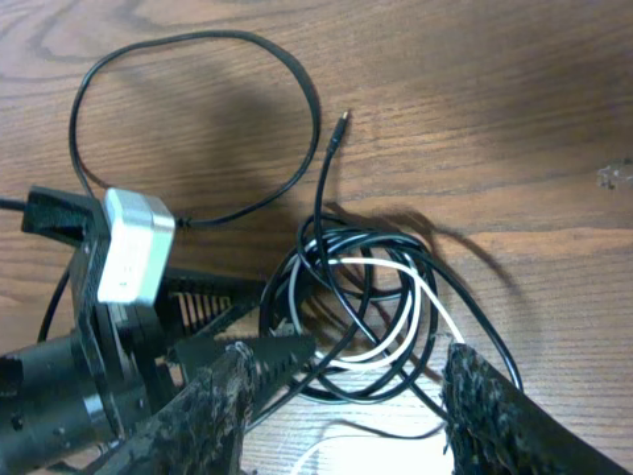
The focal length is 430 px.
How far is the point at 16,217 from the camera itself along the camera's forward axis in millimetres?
416

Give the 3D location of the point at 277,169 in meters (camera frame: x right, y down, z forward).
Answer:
(-0.028, -0.050, 0.314)

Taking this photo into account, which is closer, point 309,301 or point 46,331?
point 309,301

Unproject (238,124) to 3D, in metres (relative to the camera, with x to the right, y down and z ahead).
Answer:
(-0.059, -0.086, 0.330)

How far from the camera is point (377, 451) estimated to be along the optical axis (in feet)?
0.883

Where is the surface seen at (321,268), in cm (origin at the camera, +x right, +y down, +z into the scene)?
(0.3, 1.9, 27.1)

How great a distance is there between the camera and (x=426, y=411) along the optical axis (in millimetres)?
260

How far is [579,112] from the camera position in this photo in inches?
9.50

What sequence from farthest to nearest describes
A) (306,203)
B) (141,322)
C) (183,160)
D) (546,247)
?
(183,160)
(306,203)
(546,247)
(141,322)

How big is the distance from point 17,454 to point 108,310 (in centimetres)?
6.7

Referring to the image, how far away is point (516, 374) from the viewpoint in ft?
0.741

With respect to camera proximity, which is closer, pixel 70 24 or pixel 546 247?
pixel 546 247

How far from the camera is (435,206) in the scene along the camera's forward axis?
0.881 ft

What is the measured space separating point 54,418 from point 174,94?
258mm

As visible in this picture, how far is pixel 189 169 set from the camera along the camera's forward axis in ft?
1.129

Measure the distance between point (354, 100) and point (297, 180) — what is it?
0.068 metres

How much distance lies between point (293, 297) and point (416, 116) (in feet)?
0.468

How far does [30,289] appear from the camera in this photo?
40.0cm

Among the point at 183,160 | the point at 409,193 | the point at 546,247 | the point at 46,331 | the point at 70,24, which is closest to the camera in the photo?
the point at 546,247

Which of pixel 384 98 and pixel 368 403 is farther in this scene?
pixel 384 98

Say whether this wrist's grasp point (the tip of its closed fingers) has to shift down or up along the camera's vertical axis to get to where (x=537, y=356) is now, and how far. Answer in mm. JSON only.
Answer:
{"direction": "down", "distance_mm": 34}

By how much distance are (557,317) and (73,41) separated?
464mm

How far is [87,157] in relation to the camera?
0.387 m

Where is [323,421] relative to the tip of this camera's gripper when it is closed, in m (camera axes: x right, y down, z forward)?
(0.001, 0.088, 0.190)

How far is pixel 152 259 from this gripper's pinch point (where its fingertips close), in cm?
12.7

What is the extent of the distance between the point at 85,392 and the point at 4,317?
0.286 meters

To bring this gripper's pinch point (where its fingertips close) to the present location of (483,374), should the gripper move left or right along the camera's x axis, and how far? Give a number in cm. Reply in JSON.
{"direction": "right", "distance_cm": 2.6}
